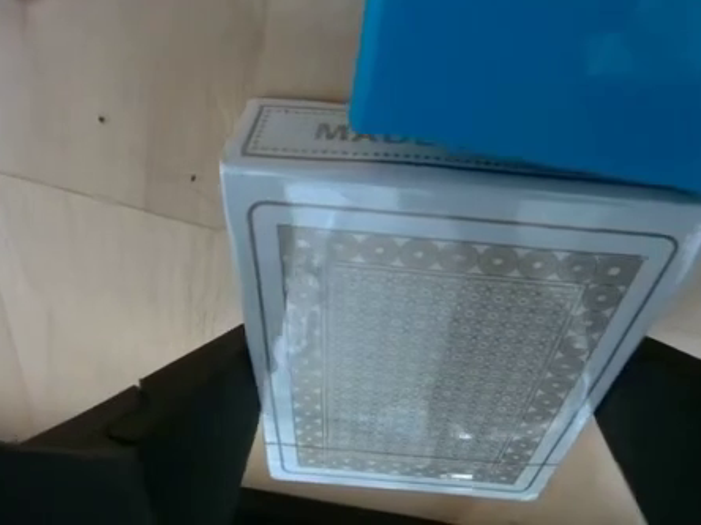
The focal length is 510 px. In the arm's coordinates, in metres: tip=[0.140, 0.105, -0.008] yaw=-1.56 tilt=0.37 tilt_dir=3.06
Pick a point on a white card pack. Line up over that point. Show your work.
White card pack: at (450, 336)
Where the gripper would land: (422, 335)
Gap right in the picture ≈ 0.002 m
Gap up in the picture ≈ 0.022 m
Picture right, in the arm's axes = (cos(yaw), sin(yaw)) = (cos(-1.56), sin(-1.56)) = (0.011, -1.000)
Picture up, in the arm's axes = (-sin(yaw), cos(yaw)) = (1.000, 0.011)
Move = gap right × picture right + gap up × picture up = 0.002 × (0.011, -1.000) + 0.022 × (1.000, 0.011) = (0.022, -0.002) m
New position = tip + move = (0.140, 0.105) + (0.022, -0.002) = (0.162, 0.103) m
Distance to move = √(0.022² + (-0.002)²) = 0.022 m
Lined up to begin with (within 0.02 m)? 0.022 ≥ 0.02, so no
